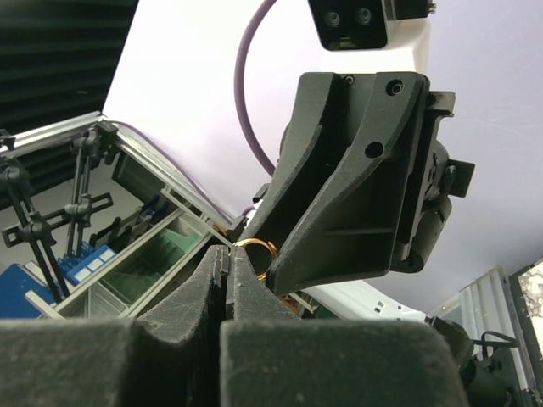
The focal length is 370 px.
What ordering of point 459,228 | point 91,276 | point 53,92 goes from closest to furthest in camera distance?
point 459,228 → point 91,276 → point 53,92

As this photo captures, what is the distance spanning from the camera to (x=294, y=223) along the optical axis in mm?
183

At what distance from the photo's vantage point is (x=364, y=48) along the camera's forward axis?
0.215 m

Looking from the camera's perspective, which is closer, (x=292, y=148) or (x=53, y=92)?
(x=292, y=148)

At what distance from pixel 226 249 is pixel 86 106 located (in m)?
3.211

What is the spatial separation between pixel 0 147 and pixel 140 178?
2602 millimetres

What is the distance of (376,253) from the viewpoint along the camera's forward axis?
18.7 centimetres

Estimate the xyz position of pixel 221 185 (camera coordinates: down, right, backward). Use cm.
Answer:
(-4.3, -12.1, -87.2)

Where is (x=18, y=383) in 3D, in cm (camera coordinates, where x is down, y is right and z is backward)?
(1.5, -2.1, -2.9)

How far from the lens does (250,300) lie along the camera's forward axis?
8.6cm

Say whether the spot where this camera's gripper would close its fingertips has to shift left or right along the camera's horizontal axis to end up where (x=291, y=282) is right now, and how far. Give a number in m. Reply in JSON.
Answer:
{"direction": "right", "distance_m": 0.024}

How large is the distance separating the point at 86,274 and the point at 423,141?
94.18 inches

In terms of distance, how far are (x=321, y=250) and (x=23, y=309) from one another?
2244 millimetres

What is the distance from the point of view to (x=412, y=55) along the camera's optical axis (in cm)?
20.5

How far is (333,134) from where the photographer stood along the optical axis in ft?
0.656

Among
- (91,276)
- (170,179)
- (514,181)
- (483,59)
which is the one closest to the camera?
(483,59)

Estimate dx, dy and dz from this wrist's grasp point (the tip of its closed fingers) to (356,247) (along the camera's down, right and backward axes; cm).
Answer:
(0.2, 5.8, -3.6)

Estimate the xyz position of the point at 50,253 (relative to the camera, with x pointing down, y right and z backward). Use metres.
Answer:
(0.098, -0.437, -0.693)

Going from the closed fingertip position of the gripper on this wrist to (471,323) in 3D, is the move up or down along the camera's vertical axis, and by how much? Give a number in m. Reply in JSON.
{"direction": "down", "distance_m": 0.199}

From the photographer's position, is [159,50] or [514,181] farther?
[159,50]

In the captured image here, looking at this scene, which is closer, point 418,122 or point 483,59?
point 418,122

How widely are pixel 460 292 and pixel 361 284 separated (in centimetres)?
37.0

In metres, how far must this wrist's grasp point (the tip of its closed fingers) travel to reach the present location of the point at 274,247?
0.029

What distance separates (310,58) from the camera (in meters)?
0.676

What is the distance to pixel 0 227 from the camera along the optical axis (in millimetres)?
2469

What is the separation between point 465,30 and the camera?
0.592 metres

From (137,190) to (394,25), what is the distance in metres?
3.289
